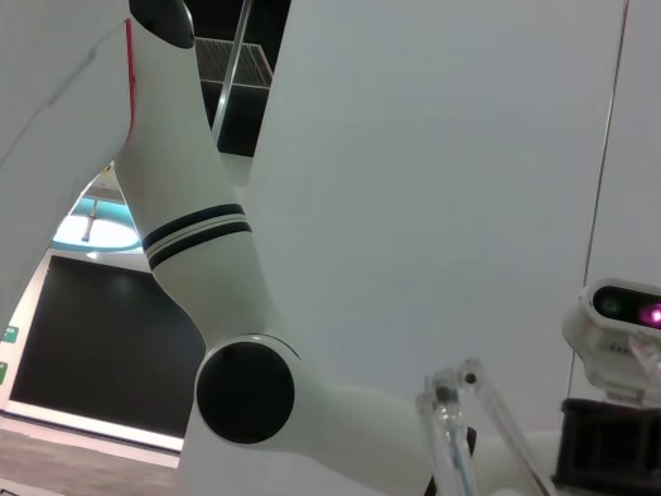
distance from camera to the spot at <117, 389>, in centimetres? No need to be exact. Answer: 489 cm
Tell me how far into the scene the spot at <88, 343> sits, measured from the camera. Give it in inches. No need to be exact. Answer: 200 in
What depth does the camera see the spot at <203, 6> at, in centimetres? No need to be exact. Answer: 436 cm
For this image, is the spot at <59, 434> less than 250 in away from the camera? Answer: yes
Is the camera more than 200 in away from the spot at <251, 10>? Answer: no
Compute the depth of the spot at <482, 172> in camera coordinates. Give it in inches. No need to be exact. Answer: 34 in
